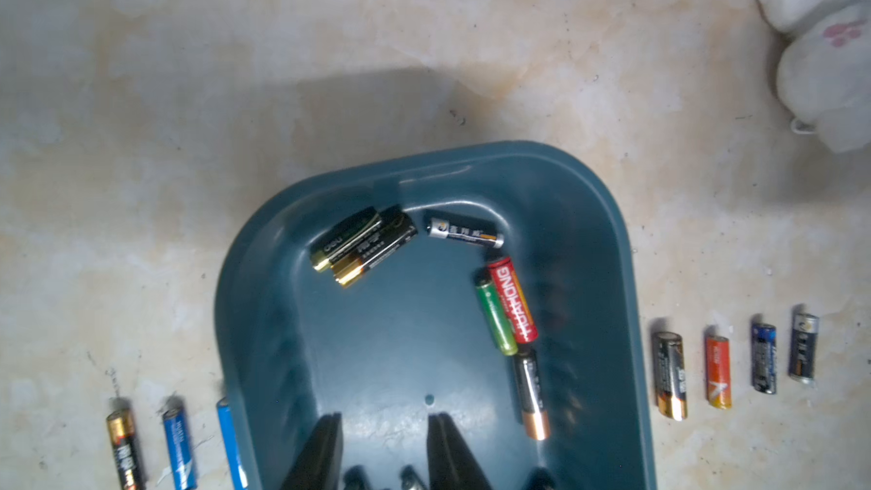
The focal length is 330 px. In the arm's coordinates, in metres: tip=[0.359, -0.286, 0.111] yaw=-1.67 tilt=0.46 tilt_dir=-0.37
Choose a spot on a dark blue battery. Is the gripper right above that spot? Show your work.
Dark blue battery: at (173, 418)
Going straight down, the gripper lands at: (374, 335)
Gap right in the picture ≈ -0.106 m
Gap up in the picture ≈ -0.037 m
Picture right, in the arm's axes = (cos(yaw), sin(yaw)) = (cos(-1.67), sin(-1.67)) = (-0.099, -0.995)
Picture up, in the arm's axes = (-sin(yaw), cos(yaw)) = (0.995, -0.099)
Move = gap right × picture right + gap up × picture up = -0.106 × (-0.099, -0.995) + (-0.037) × (0.995, -0.099) = (-0.026, 0.109) m
Goal = tip + move = (0.359, -0.286) + (-0.026, 0.109) = (0.333, -0.177) m
Distance to move = √((-0.026)² + 0.109²) = 0.112 m
Lined up (within 0.02 m)? 0.112 ≥ 0.02, so no
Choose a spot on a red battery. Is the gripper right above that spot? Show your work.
Red battery: at (500, 269)
Going straight down, the gripper lands at: (374, 335)
Gap right in the picture ≈ 0.070 m
Gap up in the picture ≈ 0.035 m
Picture right, in the arm's axes = (cos(yaw), sin(yaw)) = (cos(-1.67), sin(-1.67)) = (-0.099, -0.995)
Picture up, in the arm's axes = (-sin(yaw), cos(yaw)) = (0.995, -0.099)
Move = gap right × picture right + gap up × picture up = 0.070 × (-0.099, -0.995) + 0.035 × (0.995, -0.099) = (0.028, -0.073) m
Goal = tip + move = (0.359, -0.286) + (0.028, -0.073) = (0.387, -0.359) m
Distance to move = √(0.028² + (-0.073)²) = 0.078 m
Lined up (within 0.02 m)? 0.078 ≥ 0.02, so no
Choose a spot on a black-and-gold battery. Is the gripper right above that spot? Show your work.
Black-and-gold battery: at (121, 429)
Going straight down, the gripper lands at: (374, 335)
Gap right in the picture ≈ -0.132 m
Gap up in the picture ≈ -0.040 m
Picture right, in the arm's axes = (cos(yaw), sin(yaw)) = (cos(-1.67), sin(-1.67)) = (-0.099, -0.995)
Picture up, in the arm's axes = (-sin(yaw), cos(yaw)) = (0.995, -0.099)
Move = gap right × picture right + gap up × picture up = -0.132 × (-0.099, -0.995) + (-0.040) × (0.995, -0.099) = (-0.027, 0.135) m
Goal = tip + move = (0.359, -0.286) + (-0.027, 0.135) = (0.332, -0.151) m
Distance to move = √((-0.027)² + 0.135²) = 0.138 m
Lined up (within 0.02 m)? 0.138 ≥ 0.02, so no
